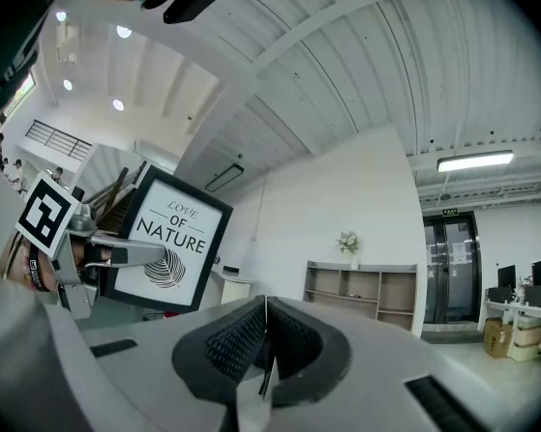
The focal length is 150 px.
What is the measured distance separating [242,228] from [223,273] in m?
0.839

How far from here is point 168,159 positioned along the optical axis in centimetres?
483.3

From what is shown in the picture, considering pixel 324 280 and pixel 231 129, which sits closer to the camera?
pixel 324 280

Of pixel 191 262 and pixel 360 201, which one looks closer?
pixel 191 262

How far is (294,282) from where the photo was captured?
4.910 ft

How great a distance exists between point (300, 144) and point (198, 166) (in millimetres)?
2092

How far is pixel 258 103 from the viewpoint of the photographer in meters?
1.536

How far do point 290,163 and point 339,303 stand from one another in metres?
2.037

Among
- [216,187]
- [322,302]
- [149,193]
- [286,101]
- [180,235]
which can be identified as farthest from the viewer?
[216,187]

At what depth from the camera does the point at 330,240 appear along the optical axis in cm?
141.5

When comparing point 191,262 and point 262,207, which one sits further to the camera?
point 262,207

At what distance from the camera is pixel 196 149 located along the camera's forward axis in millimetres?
2033

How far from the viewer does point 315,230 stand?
1581mm

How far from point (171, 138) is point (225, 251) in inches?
177.43

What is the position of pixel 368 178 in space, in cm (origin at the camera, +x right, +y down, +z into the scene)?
(101.5, -40.1, 134.9)

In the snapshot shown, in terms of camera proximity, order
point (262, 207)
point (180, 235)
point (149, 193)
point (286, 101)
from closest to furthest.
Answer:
point (149, 193)
point (180, 235)
point (286, 101)
point (262, 207)

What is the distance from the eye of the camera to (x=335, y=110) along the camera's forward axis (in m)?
1.458

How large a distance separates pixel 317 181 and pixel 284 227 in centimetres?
74.2

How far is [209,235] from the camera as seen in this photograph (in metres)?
0.243

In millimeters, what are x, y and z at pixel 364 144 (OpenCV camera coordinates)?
(1121, -867, 1498)

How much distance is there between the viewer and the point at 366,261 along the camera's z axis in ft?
3.625

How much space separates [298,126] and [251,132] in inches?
29.35

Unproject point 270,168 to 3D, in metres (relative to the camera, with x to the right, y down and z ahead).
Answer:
(0.002, -0.880, 2.647)
